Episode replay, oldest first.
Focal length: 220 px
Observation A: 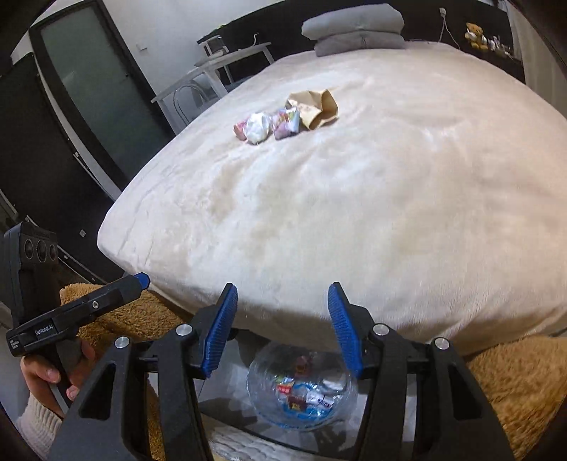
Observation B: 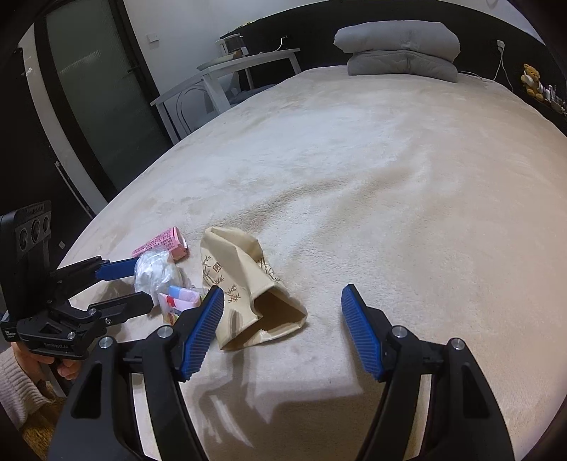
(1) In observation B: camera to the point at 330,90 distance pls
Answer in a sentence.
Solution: It's about 61.1 cm away.
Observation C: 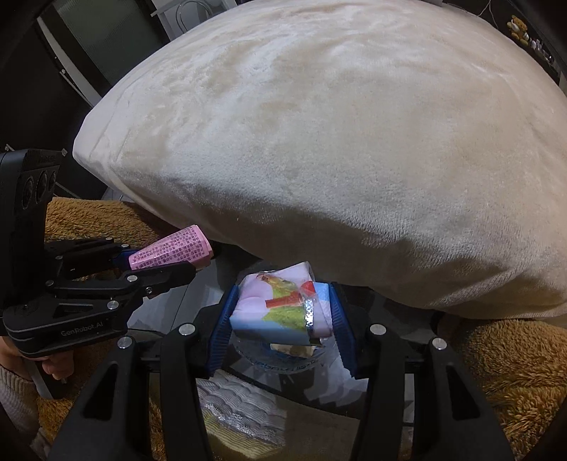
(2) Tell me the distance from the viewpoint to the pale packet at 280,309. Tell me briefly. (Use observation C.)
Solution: About 9.5 cm from the camera.
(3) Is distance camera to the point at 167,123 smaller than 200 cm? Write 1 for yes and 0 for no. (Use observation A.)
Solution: 1
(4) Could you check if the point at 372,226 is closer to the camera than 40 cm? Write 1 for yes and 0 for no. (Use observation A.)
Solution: 1
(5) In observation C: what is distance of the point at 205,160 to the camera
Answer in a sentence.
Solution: It's about 16.4 cm away.
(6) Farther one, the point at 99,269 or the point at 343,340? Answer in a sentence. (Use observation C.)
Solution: The point at 99,269 sits farther back.
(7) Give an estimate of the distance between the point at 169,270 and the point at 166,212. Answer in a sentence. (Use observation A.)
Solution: They're about 10.5 cm apart.
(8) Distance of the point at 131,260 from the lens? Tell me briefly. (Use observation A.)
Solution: Maybe 32.9 cm.
